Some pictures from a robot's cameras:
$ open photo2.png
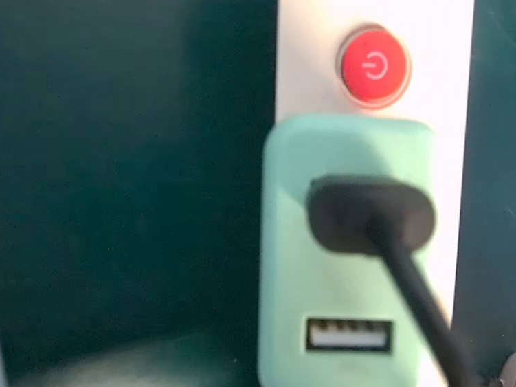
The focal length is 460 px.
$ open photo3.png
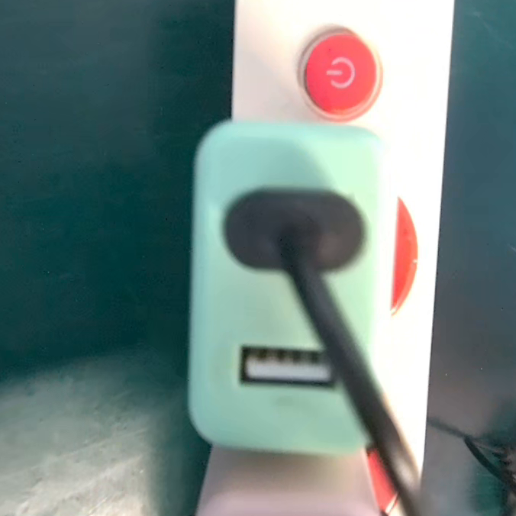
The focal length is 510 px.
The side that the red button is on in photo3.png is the right.
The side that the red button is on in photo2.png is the right.
